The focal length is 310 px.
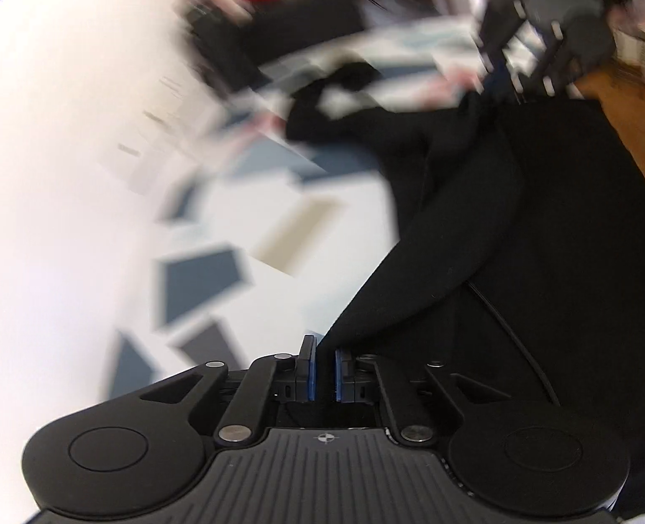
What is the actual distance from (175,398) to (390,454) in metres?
0.061

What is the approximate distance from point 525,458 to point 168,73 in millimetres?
629

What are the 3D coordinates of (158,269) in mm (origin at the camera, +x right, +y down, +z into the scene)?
(-215, 9, 369)

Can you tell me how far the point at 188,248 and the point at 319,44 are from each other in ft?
1.669

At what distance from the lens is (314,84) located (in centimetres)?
42.0

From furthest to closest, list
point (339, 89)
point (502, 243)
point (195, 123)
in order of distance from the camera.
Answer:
1. point (195, 123)
2. point (339, 89)
3. point (502, 243)

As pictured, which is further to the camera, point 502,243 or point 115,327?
point 115,327

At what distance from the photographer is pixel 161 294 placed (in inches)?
13.32

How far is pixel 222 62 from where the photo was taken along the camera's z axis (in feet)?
1.613

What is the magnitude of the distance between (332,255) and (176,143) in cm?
37.5

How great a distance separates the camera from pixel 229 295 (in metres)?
0.285

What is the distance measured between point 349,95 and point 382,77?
61mm

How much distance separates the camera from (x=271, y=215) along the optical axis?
0.319 m

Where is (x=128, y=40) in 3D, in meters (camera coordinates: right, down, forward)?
(-0.329, -0.376, 0.346)

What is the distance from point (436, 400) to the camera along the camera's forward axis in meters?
0.076

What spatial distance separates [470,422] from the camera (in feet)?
0.192

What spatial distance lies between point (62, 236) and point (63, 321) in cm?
10.2

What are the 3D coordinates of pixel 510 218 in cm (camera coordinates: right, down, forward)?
(13.4, -3.1, 19.2)

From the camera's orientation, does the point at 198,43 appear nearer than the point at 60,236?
No

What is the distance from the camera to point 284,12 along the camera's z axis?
0.489 meters

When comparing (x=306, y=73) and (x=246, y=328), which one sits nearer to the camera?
(x=246, y=328)

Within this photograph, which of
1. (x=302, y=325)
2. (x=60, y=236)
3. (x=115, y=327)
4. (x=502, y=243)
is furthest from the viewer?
(x=115, y=327)

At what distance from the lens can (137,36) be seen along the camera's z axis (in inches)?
14.29
